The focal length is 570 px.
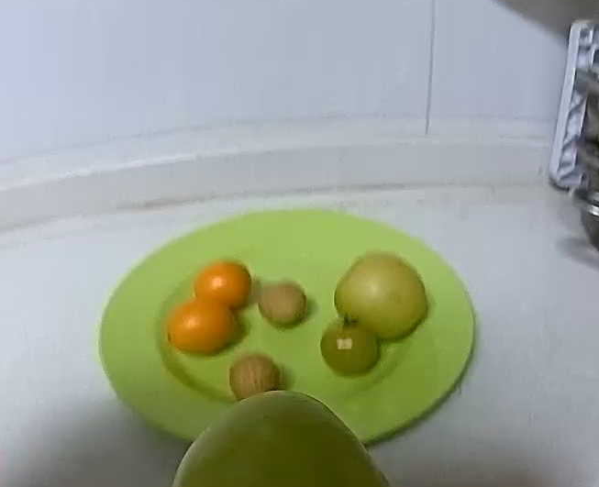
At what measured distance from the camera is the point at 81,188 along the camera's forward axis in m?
0.477

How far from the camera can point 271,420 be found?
0.101 meters

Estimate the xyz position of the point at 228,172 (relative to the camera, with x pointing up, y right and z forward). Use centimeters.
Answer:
(6.2, -6.0, 48.8)

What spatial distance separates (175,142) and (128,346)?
0.225 metres

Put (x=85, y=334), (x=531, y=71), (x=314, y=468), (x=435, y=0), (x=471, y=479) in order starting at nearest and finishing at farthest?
(x=314, y=468)
(x=471, y=479)
(x=85, y=334)
(x=435, y=0)
(x=531, y=71)

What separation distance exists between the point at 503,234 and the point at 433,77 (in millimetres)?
149

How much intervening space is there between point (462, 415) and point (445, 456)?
30 millimetres

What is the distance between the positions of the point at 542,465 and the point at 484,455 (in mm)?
31

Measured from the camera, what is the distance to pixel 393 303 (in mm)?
301

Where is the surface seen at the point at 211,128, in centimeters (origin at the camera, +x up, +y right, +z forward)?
(10.1, -7.5, 48.1)

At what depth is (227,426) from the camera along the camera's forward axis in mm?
103

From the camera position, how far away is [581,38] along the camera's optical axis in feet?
1.367

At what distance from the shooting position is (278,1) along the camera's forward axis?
1.408 feet

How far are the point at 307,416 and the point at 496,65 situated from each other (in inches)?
17.75

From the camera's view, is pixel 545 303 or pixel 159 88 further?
pixel 159 88

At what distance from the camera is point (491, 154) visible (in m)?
0.497

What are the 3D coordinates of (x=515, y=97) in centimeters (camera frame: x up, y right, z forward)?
(14.2, 19.6, 48.6)

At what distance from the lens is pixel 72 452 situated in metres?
0.265

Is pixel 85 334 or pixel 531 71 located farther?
pixel 531 71

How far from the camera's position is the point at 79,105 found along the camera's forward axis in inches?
17.85

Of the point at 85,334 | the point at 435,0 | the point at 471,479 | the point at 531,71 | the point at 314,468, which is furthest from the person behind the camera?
the point at 531,71

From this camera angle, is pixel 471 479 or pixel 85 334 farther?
pixel 85 334

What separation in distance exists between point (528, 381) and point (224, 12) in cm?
35.1
